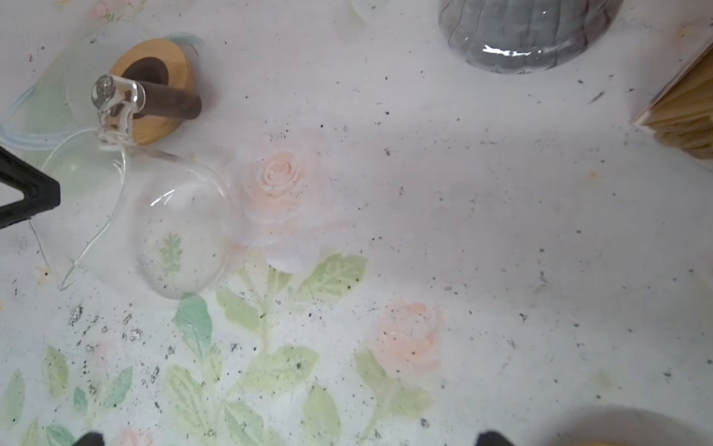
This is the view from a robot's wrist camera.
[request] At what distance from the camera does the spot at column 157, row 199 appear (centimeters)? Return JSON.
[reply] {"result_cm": 32.2}
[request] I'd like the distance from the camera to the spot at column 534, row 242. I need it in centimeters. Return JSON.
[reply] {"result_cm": 26.4}
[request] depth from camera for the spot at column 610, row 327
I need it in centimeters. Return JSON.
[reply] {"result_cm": 24.5}
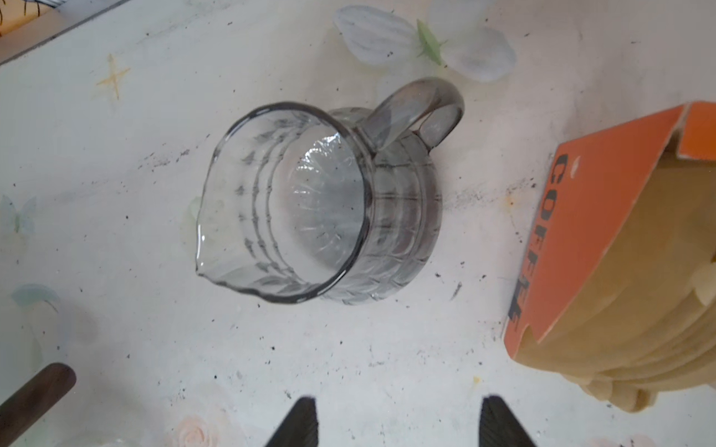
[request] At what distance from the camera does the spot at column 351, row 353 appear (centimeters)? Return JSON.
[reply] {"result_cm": 25.0}
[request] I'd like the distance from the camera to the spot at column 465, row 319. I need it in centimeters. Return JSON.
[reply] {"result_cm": 22.3}
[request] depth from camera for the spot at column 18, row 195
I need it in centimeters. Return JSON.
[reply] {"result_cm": 35.5}
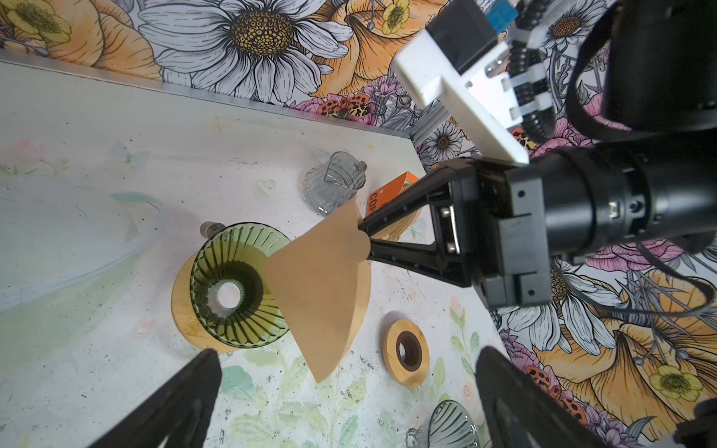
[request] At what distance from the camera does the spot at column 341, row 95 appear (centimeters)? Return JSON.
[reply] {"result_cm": 63.8}
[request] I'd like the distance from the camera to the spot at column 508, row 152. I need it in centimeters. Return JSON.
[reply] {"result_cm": 13.9}
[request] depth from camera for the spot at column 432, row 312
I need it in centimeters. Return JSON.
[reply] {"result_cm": 58.5}
